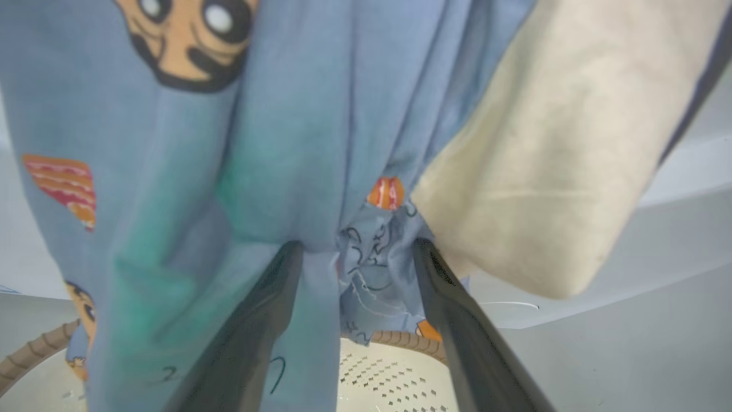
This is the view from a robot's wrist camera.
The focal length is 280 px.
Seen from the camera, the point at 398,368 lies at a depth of 0.210 m.
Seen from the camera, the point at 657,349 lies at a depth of 0.405 m.
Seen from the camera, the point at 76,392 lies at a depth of 0.158 m.
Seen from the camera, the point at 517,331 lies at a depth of 0.358 m.
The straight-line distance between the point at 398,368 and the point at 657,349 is 0.479 m.
